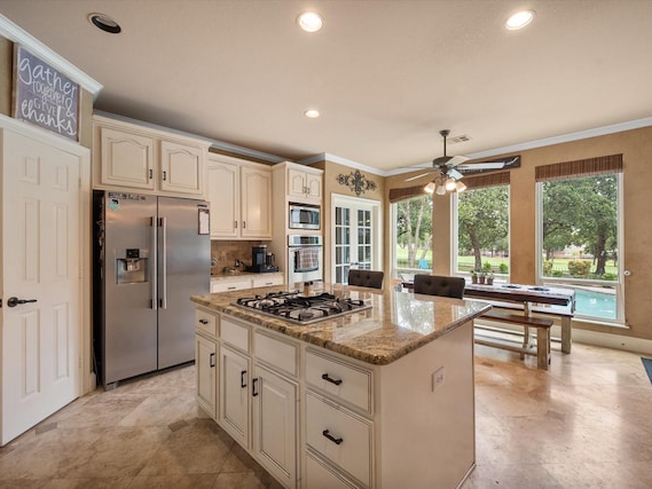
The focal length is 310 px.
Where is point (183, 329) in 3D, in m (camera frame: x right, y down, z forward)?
(-1.45, 0.87, 3.23)

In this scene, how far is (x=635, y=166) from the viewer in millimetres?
3521

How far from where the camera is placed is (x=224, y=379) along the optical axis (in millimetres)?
1977

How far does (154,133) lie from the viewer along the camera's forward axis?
3170 mm

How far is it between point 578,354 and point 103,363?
491 cm

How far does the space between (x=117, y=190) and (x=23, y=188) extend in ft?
2.61

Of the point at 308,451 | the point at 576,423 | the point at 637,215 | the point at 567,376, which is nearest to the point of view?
the point at 308,451

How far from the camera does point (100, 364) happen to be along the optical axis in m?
2.84

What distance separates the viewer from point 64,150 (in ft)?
8.20

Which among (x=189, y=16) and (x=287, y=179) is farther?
(x=287, y=179)

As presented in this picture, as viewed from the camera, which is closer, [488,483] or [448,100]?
[488,483]

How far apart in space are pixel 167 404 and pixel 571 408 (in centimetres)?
323

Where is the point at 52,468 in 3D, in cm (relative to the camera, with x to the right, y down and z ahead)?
(-160, 131, 187)

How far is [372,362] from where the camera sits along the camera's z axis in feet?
3.47

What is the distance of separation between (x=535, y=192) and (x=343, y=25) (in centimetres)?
364

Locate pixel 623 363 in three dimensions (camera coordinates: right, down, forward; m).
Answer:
(3.18, 1.27, 3.20)

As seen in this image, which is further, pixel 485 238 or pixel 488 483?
pixel 485 238

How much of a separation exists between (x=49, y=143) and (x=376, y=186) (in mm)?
4555

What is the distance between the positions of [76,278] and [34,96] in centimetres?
138

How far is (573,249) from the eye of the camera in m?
3.99

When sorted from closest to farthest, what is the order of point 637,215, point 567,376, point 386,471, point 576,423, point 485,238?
1. point 386,471
2. point 576,423
3. point 567,376
4. point 637,215
5. point 485,238

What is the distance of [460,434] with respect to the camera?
1.62m

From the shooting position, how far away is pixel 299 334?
4.48ft
